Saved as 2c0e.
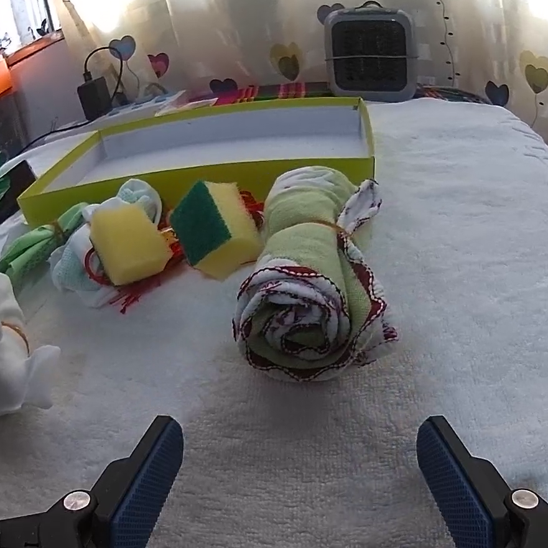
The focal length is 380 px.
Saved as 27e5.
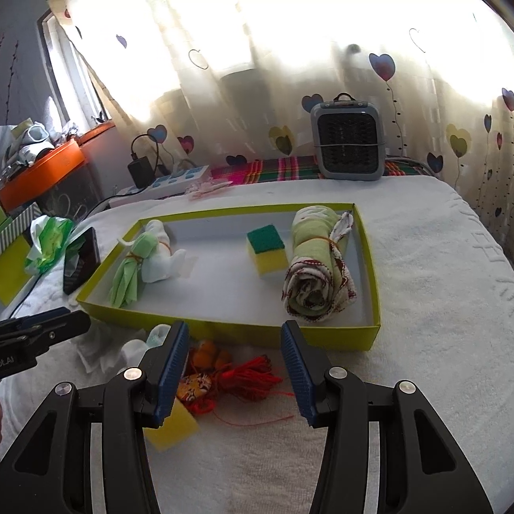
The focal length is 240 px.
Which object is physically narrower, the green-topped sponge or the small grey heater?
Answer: green-topped sponge
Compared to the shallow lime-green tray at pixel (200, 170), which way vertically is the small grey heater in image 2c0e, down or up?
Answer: up
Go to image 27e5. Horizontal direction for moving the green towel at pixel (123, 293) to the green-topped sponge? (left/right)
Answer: right
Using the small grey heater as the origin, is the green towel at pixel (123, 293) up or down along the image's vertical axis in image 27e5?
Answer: down
